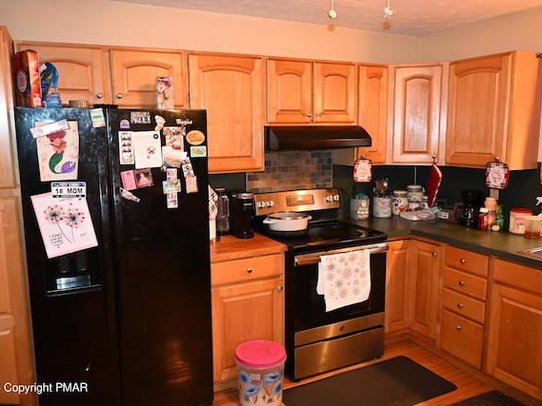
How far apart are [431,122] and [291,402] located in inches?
85.2

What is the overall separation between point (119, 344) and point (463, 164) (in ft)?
8.22

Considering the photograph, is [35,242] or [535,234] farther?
[535,234]

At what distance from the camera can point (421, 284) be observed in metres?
3.20

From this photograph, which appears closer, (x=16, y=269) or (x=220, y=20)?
(x=16, y=269)

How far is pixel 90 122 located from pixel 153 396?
4.83 ft

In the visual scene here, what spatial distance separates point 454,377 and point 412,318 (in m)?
0.50

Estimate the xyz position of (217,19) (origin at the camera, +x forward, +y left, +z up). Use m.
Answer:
(3.05, 0.36, 1.23)

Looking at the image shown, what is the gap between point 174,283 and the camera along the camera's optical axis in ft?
7.89

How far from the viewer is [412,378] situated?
2892 millimetres

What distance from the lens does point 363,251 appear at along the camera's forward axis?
2.93 meters

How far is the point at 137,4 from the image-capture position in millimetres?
2821

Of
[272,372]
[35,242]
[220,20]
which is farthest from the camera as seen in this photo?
[220,20]

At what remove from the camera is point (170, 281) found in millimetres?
2392

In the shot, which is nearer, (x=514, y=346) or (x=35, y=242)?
(x=35, y=242)

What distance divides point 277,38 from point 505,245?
80.5 inches

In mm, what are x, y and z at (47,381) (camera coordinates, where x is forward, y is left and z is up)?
(2235, 1101, -880)

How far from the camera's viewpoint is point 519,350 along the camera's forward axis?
8.47 feet

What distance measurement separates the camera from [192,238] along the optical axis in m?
2.42

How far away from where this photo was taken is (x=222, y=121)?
2.82m

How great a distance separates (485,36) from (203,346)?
289 cm

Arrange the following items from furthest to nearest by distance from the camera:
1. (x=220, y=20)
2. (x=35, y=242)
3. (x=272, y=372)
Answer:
(x=220, y=20) → (x=272, y=372) → (x=35, y=242)

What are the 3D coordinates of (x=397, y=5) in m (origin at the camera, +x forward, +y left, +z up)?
(2.88, -0.80, 1.25)
